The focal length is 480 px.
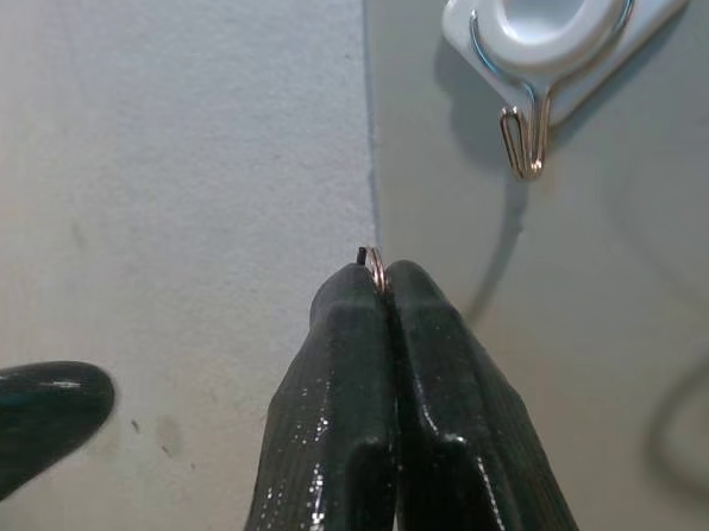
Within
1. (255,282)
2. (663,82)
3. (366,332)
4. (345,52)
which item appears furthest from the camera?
(255,282)

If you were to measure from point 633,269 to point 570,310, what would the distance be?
16 millimetres

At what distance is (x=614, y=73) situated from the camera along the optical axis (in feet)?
0.31

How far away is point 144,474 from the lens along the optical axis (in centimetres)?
29.4

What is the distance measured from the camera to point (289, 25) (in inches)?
6.14

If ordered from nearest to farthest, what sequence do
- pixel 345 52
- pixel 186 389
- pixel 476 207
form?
pixel 476 207 < pixel 345 52 < pixel 186 389

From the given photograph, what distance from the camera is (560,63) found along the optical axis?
0.329 feet

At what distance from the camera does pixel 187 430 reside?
25.0cm

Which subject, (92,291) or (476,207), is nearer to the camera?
(476,207)

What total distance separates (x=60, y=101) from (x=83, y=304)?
0.13m

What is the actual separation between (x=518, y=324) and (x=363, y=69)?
0.08 metres

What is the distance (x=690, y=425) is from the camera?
9.9cm

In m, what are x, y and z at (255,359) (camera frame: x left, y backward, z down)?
(0.042, -0.201, 0.039)

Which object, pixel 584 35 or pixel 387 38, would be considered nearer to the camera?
pixel 584 35

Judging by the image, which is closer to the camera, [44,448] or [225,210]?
[44,448]

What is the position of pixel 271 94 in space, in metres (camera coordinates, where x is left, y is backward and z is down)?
(0.029, -0.167, -0.060)

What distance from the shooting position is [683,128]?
91 millimetres

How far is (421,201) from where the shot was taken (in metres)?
0.13

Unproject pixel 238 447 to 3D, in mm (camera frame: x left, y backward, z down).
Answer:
(54, -221, 84)

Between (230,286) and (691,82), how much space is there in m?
0.17

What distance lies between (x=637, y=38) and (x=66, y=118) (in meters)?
0.30

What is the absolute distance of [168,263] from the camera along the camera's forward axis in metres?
0.23

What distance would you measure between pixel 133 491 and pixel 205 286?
0.596 feet
